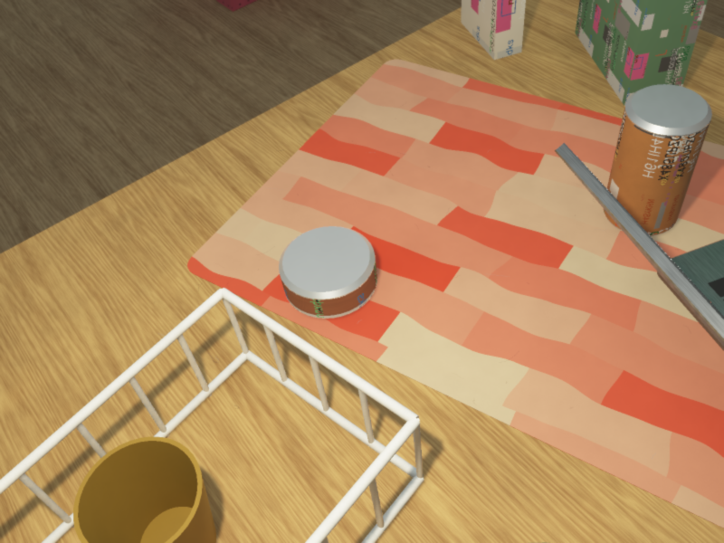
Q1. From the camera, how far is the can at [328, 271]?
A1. Approximately 606 millimeters.

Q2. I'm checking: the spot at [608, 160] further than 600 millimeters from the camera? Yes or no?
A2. Yes.

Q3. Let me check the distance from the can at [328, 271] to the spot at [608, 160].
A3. Approximately 317 millimeters.

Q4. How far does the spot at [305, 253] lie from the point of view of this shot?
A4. Approximately 623 millimeters.

